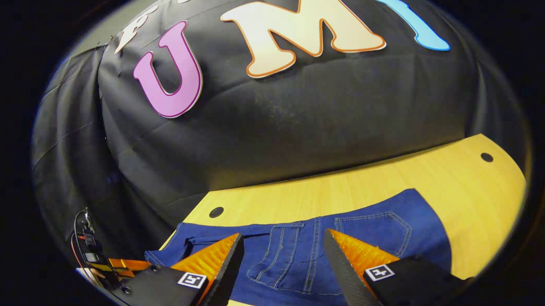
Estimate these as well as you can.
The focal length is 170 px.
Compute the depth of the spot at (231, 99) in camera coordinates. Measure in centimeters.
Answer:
Roughly 40.4 centimetres.
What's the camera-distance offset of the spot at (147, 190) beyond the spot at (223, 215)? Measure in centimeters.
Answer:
Something like 22.1 centimetres.
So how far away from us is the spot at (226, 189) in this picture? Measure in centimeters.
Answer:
Roughly 56.1 centimetres from the viewpoint.
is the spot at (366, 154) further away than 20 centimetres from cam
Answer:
yep
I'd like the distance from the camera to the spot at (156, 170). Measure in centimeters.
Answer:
The depth is 57.4 centimetres.
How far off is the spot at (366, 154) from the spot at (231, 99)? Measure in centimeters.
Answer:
About 39.8 centimetres, straight-line.
